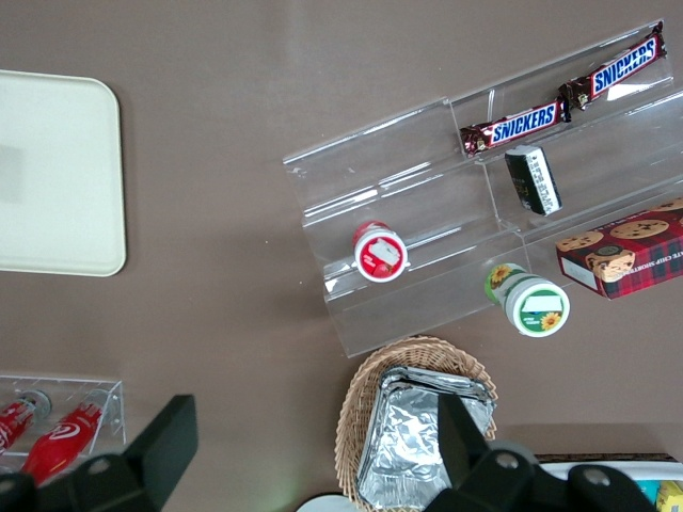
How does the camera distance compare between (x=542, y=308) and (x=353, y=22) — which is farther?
(x=353, y=22)

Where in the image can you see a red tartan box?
[629,252]

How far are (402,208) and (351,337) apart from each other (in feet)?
0.64

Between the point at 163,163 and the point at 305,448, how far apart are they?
0.48 metres

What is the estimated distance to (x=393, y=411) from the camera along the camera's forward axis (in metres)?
0.56

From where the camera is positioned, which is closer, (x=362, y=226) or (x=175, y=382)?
(x=362, y=226)

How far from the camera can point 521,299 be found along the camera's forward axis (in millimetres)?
363

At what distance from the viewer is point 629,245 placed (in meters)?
0.39

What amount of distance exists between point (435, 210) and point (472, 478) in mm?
514

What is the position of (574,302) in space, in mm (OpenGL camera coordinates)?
(332, -73, -623)

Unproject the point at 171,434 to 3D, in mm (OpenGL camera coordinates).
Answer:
(-50, -51, -120)

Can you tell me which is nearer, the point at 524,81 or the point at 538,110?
the point at 538,110

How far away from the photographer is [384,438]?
1.861 ft

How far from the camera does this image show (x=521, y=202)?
546 millimetres

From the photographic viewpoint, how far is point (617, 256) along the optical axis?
0.38 meters

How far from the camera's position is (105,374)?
64.3cm

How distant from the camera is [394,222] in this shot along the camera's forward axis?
589 mm

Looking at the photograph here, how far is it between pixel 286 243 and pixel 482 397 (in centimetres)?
33.8
